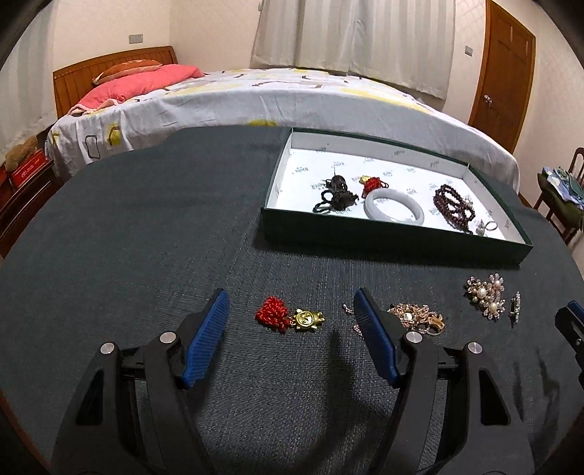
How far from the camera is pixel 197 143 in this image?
1.178 feet

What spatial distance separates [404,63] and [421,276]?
1.92m

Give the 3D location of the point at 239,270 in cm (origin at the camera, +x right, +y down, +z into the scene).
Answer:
(-4.0, 2.6, 16.7)

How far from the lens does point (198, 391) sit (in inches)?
3.94

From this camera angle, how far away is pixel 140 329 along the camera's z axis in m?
0.12

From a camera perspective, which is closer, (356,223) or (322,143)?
(356,223)

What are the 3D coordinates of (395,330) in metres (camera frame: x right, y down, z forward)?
(0.042, 0.038, 0.079)

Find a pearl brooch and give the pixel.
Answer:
(487, 294)

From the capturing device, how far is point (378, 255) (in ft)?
0.60

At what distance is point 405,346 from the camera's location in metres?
0.07

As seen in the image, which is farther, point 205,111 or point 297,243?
point 205,111

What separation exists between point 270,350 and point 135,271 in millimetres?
130

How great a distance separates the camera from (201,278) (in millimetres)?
159

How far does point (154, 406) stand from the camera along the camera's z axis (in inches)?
1.58

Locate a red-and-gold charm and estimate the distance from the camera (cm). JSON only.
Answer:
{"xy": [288, 317], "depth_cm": 14.1}

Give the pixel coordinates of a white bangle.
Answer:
(394,210)

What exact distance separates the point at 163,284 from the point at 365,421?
0.552 ft

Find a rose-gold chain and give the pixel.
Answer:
(416, 316)

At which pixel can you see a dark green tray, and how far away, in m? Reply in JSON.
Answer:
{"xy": [383, 239], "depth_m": 0.172}

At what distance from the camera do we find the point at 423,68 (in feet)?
3.97

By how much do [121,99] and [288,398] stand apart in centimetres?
118.3

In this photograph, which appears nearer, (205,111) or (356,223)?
(356,223)
